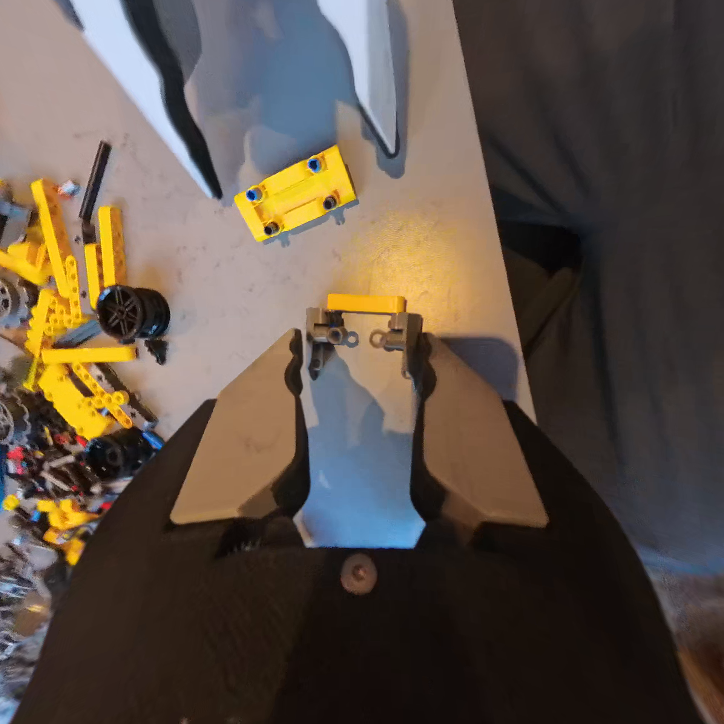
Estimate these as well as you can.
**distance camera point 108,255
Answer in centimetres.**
18.0 centimetres

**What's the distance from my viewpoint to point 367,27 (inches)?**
3.9 inches

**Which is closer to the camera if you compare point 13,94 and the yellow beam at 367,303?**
the yellow beam at 367,303

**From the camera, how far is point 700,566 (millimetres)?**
228 millimetres

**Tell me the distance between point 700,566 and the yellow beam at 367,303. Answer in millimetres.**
320 millimetres

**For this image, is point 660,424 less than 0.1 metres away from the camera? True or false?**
false

